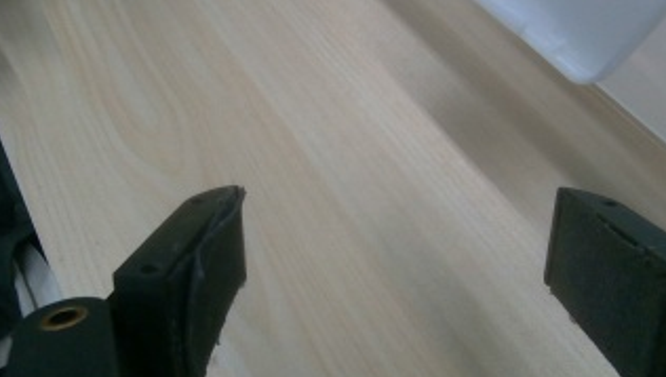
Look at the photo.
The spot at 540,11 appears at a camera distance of 12.1 centimeters.
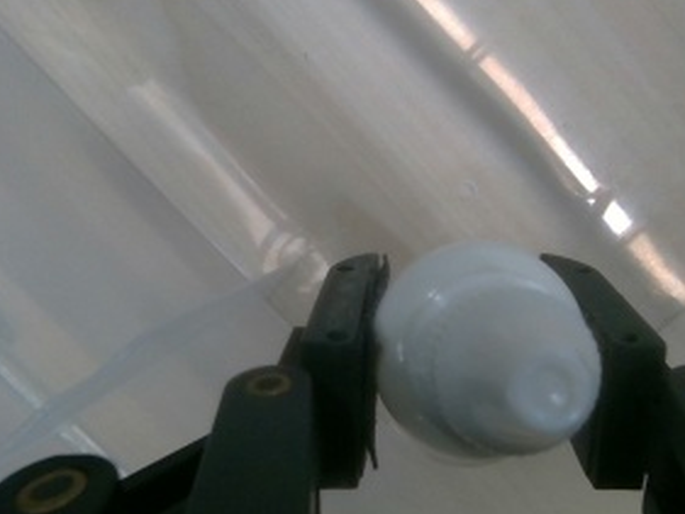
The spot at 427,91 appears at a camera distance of 15.6 centimeters.
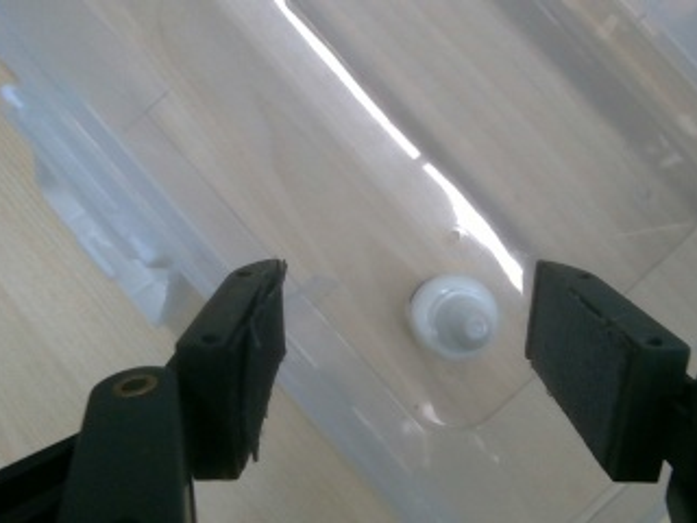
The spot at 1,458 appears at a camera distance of 22.3 centimeters.
